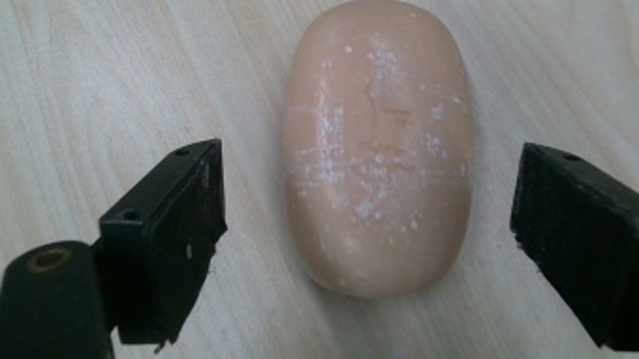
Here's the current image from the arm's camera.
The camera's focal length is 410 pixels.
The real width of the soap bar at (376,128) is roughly 5.6cm.
